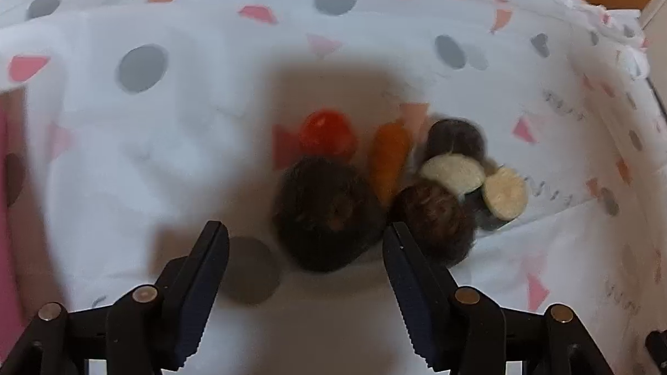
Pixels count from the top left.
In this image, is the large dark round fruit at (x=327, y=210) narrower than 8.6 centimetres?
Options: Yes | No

Yes

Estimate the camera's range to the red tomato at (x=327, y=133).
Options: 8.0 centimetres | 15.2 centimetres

15.2 centimetres

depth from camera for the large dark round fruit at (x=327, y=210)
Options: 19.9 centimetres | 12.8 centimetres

12.8 centimetres

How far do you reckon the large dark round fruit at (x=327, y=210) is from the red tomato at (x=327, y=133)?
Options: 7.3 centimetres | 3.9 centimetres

3.9 centimetres

